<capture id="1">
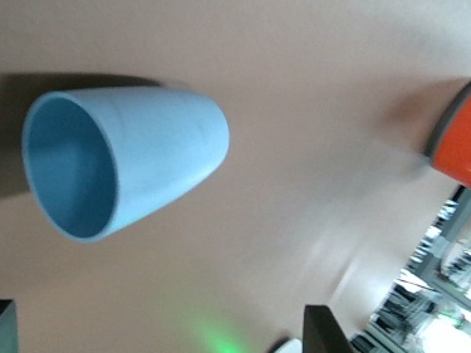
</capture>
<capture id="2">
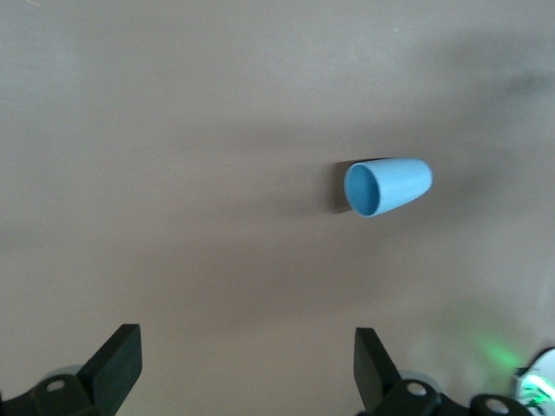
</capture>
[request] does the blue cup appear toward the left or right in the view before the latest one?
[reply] left
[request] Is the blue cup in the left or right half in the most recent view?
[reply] right
